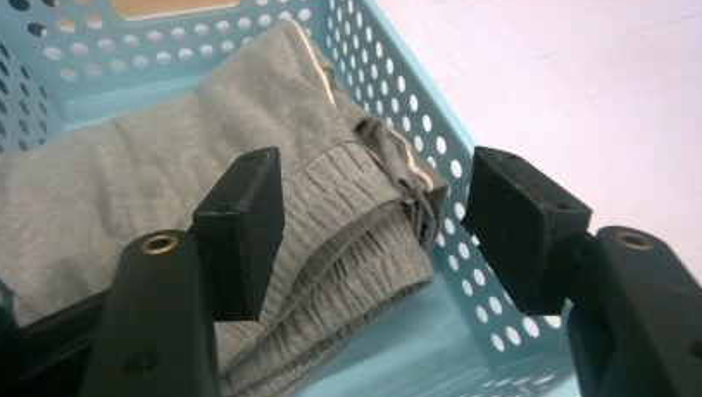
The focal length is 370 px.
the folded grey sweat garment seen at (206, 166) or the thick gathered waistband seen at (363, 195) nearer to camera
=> The thick gathered waistband.
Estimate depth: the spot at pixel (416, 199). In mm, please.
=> 193 mm.
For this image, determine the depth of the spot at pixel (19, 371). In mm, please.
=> 61 mm.
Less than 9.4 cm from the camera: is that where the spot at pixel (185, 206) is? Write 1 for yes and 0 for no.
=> 0
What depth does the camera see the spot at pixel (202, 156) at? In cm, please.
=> 21.3 cm.
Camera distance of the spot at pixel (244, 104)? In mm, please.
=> 219 mm.
